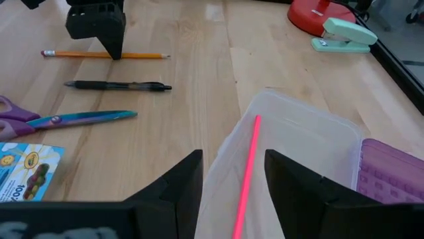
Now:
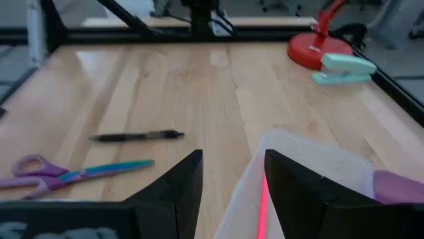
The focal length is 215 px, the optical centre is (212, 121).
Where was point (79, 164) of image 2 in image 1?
[52, 110]
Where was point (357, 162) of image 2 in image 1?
[348, 129]
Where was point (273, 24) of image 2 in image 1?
out of view
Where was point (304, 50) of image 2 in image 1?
[306, 14]
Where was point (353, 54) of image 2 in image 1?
[356, 22]
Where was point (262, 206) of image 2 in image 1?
[248, 165]
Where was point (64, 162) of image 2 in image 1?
[35, 107]
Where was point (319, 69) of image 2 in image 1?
[320, 35]
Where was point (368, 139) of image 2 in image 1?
[360, 109]
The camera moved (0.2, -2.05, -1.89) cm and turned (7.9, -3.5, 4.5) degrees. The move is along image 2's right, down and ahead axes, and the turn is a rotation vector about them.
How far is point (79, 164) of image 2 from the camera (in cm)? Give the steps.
Same point in image 1: (52, 110)
Lens distortion: small
Without the rotation = (52, 110) rotated by (-7.9, 3.5, -4.5) degrees = (71, 151)
Shift in y = 151 - 164 = -13 px
Pixels from centre = 151 - 121 = 30 px
Depth = (focal length * move down - pixels from centre * move ahead) / shift = (215 * (-2.05) - 30 * (-1.89)) / (-13) = (-440.75 - (-56.7)) / (-13) = -384.05 / (-13) = 29.5 cm
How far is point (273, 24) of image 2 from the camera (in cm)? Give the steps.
Same point in image 1: out of view, so can't triangulate
Depth by eye ~ 63.7 cm
